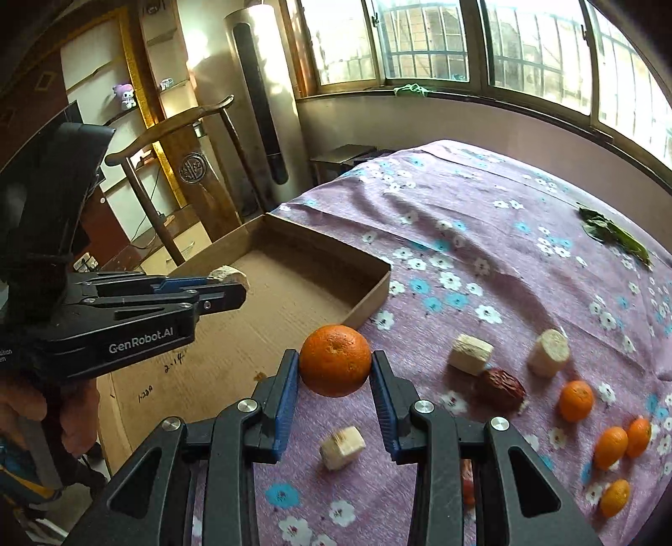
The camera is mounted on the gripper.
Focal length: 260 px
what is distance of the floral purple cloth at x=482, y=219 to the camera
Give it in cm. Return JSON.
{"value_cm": 31.3}
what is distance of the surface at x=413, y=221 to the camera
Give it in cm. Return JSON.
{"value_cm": 32.9}
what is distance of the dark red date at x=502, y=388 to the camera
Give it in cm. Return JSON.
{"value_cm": 14.3}
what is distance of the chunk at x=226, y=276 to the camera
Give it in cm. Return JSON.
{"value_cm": 17.0}
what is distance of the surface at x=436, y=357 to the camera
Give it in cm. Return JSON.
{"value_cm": 19.8}
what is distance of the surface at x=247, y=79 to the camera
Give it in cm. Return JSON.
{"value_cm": 126.0}
